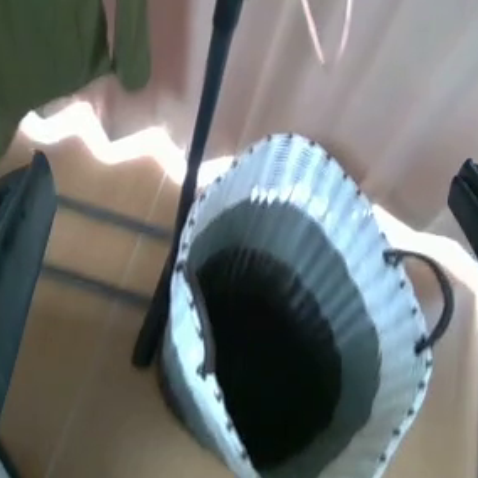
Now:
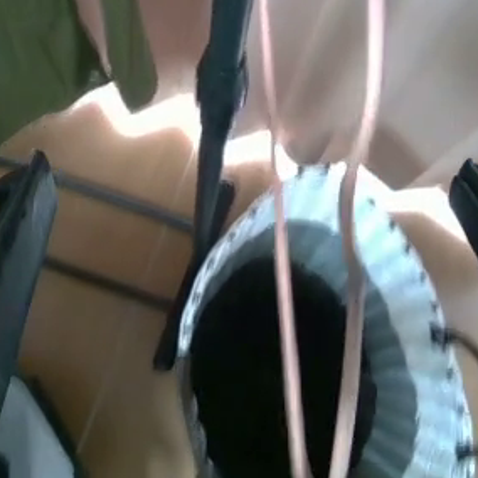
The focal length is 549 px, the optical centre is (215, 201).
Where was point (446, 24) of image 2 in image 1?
[370, 35]
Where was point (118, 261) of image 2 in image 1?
[99, 268]
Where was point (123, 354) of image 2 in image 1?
[104, 353]
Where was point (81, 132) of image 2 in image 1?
[66, 159]
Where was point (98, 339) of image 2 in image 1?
[80, 340]
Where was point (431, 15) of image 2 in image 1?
[358, 29]
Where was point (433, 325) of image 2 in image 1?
[385, 256]
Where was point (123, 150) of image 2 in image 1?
[103, 175]
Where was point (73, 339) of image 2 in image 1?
[55, 340]
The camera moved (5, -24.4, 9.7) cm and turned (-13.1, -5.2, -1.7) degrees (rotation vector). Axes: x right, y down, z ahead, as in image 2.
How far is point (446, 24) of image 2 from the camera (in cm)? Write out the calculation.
Same point in image 1: (370, 35)
Lens distortion: small
Corrected for the turn = (370, 35) rotated by (13.1, 5.2, 1.7) degrees = (453, -117)
Shift in y = -117 - 24 = -141 px
Pixels from centre = -117 - 201 = -318 px
Depth = (focal length · move down - pixels from centre · move ahead) / shift = (549 · (-24.4) - (-318) · 9.7) / (-141) = (-13395.6 - (-3084.6)) / (-141) = -10311 / (-141) = 73.1 cm
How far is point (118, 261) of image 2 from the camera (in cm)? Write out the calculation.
Same point in image 1: (99, 268)
Lens distortion: small
Corrected for the turn = (99, 268) rotated by (13.1, 5.2, 1.7) degrees = (150, 139)
Shift in y = 139 - 261 = -122 px
Pixels from centre = 139 - 201 = -62 px
Depth = (focal length · move down - pixels from centre · move ahead) / shift = (549 · (-24.4) - (-62) · 9.7) / (-122) = (-13395.6 - (-601.4)) / (-122) = -12794.2 / (-122) = 104.9 cm
